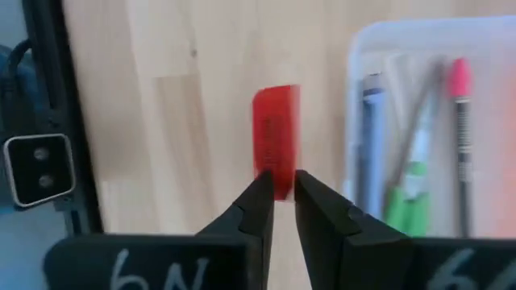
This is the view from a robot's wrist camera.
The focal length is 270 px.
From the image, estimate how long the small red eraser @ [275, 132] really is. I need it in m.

A ruler laid along the small red eraser @ [275, 132] would read about 0.046 meters.

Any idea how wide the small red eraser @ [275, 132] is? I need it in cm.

Side to side, the width of the small red eraser @ [275, 132] is about 1.8 centimeters.

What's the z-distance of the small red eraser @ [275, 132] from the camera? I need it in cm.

The camera is separated from the small red eraser @ [275, 132] by 10.8 centimeters.

